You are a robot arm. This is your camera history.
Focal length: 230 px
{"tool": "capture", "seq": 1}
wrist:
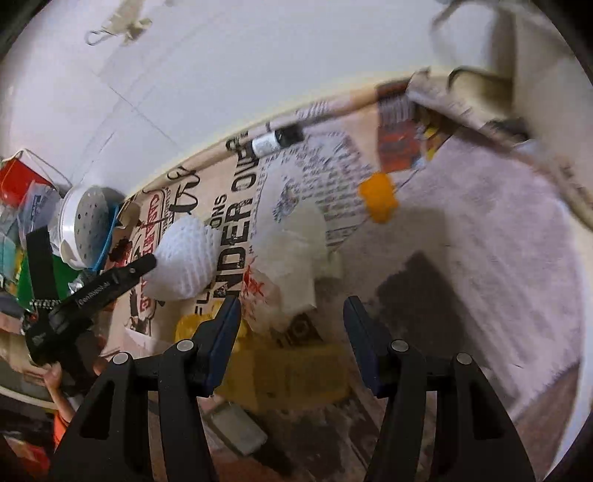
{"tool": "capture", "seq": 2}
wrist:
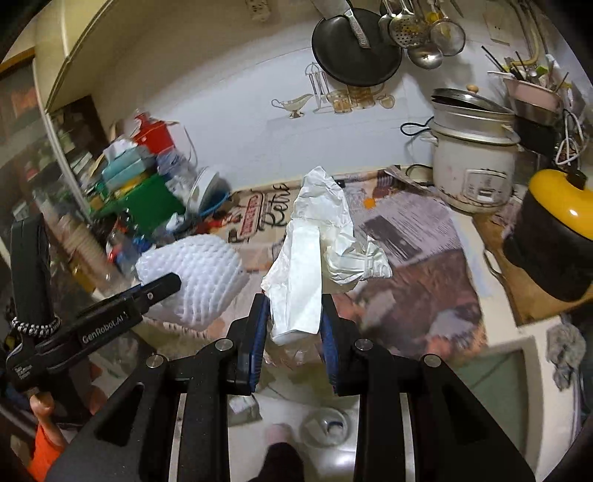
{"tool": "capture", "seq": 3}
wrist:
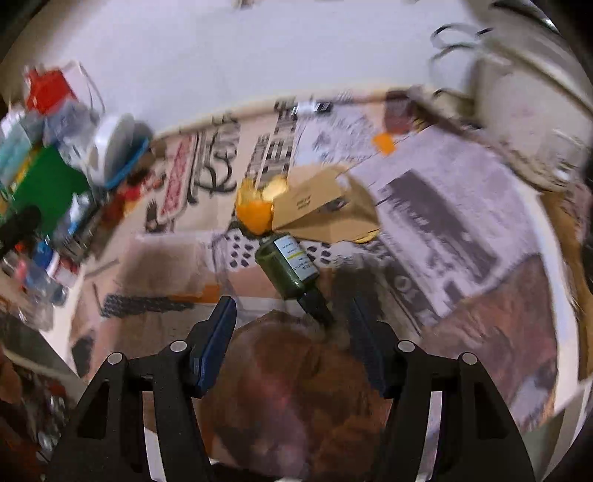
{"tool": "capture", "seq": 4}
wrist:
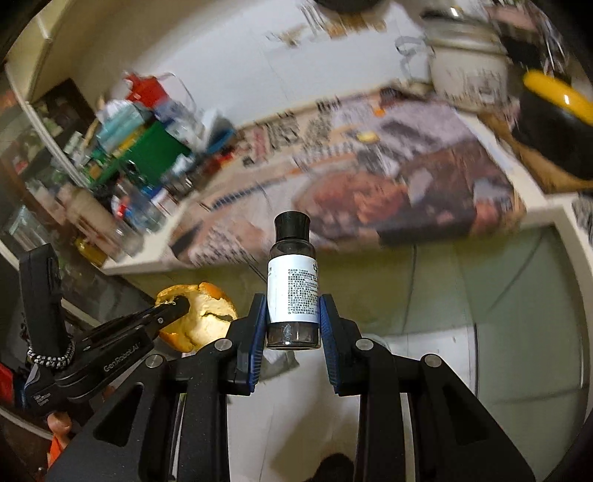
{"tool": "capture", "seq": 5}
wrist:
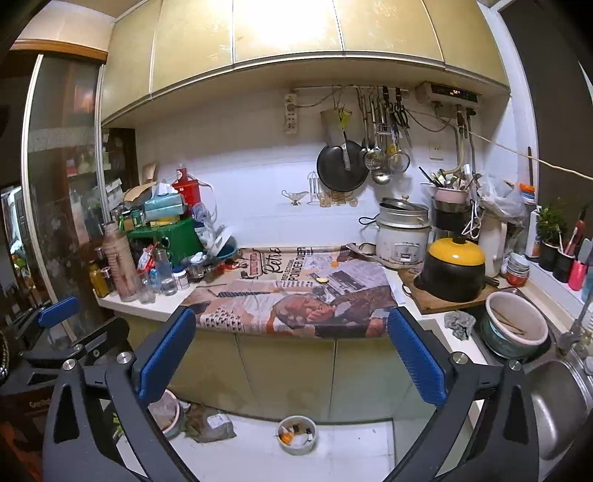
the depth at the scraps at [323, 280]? I'd say 87.4 cm.
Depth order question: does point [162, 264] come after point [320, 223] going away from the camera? No
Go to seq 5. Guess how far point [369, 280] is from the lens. I'd estimate 84.3 cm.
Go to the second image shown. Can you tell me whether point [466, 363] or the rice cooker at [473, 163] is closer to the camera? Point [466, 363] sits closer.
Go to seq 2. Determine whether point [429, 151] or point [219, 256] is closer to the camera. Point [219, 256] is nearer the lens.
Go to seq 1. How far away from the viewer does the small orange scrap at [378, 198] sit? I'd say 20.6 cm.
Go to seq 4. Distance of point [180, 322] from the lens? I'd estimate 17.3 cm.
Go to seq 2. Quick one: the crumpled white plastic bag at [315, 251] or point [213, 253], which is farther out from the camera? Point [213, 253] is further away.
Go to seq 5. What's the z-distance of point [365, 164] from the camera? 92.4 cm, roughly.
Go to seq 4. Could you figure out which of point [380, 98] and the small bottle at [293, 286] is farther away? That's point [380, 98].
